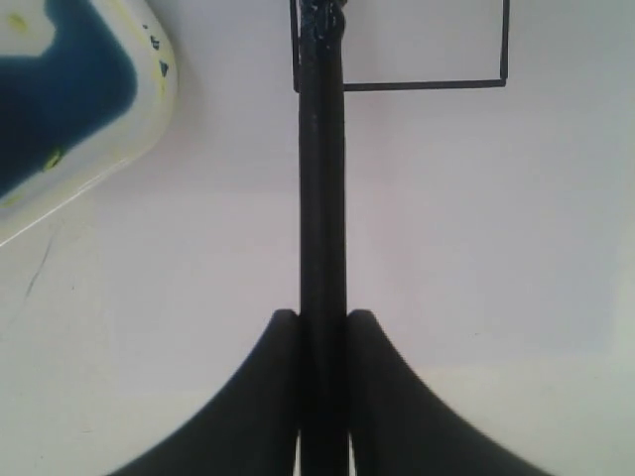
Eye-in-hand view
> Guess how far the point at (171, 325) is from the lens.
I'd say 0.199 m.
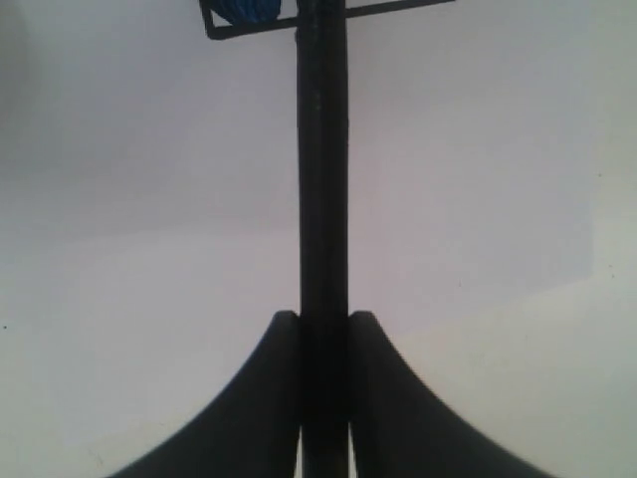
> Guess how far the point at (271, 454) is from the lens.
I'd say 0.064 m.
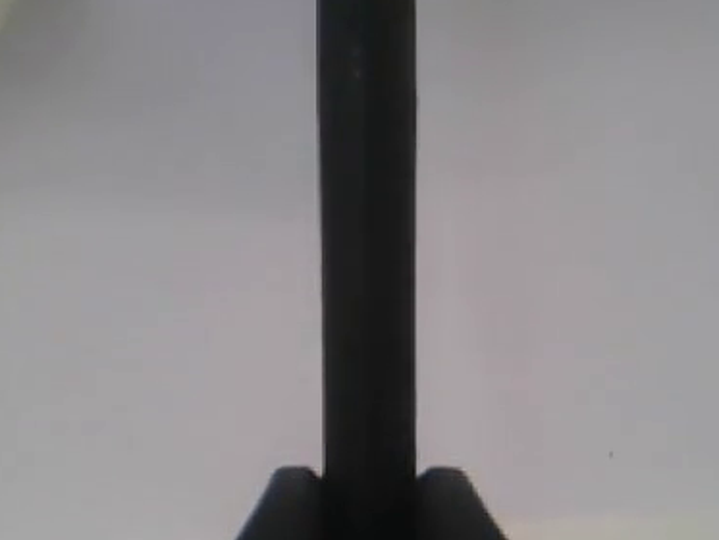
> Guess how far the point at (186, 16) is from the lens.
I'd say 0.180 m.
